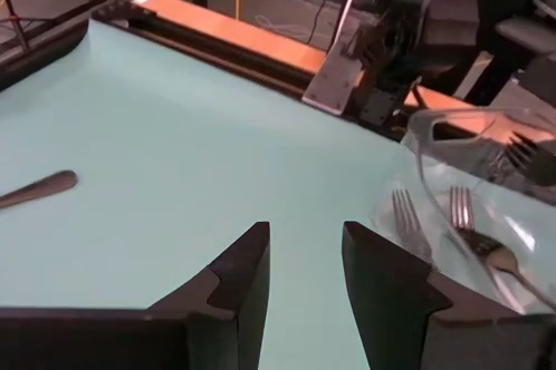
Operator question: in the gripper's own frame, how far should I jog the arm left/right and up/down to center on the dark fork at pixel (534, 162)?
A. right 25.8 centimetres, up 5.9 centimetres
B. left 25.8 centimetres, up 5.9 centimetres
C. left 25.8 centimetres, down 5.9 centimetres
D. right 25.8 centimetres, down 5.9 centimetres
D. right 25.8 centimetres, down 5.9 centimetres
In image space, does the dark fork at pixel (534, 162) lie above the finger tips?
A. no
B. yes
B. yes
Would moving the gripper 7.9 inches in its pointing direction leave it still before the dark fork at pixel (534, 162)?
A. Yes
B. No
A. Yes
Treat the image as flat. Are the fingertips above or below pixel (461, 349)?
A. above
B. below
A. above
